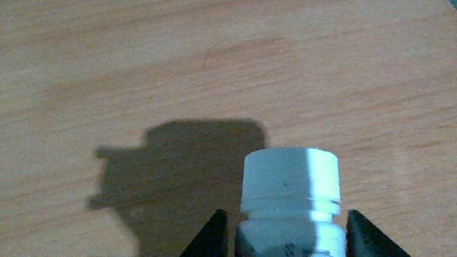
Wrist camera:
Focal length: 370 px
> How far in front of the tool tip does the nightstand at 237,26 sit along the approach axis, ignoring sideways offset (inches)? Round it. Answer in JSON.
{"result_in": 4}
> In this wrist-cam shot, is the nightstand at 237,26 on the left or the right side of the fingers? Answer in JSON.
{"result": "left"}
